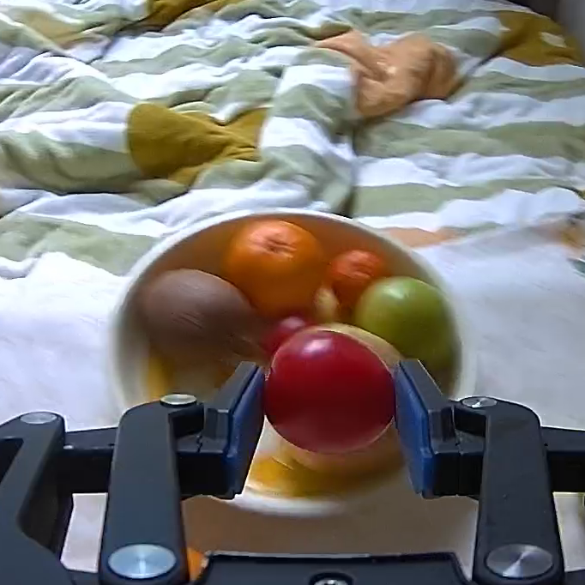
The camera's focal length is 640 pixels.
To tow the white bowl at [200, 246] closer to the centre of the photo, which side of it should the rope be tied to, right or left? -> right
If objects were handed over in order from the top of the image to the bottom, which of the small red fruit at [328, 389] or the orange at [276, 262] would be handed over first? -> the orange
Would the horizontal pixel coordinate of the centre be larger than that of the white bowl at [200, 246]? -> yes
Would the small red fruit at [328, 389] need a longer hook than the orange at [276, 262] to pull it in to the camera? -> no
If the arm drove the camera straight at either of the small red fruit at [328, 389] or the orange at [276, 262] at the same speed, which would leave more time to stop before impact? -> the orange
